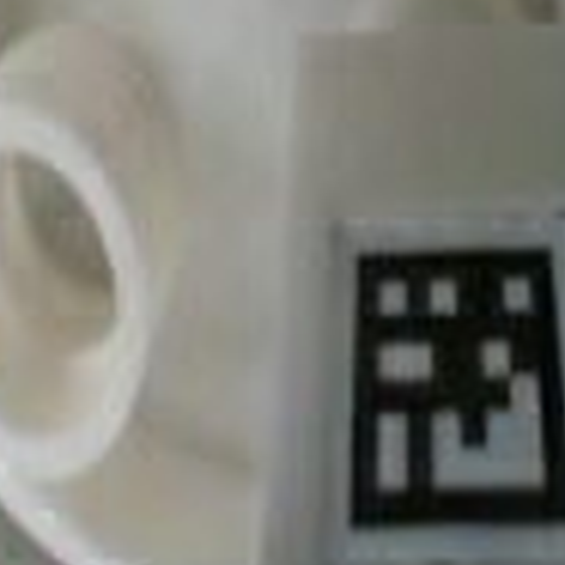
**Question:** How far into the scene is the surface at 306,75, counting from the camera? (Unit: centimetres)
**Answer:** 9.9 cm

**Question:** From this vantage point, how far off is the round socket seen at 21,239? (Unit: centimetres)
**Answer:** 15.8 cm

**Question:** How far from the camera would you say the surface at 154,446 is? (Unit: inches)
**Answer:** 6.5 in

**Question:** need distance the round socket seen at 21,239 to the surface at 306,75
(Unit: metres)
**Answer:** 0.073 m

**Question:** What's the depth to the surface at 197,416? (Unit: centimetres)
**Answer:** 16.2 cm

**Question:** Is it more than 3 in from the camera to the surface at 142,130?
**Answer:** yep

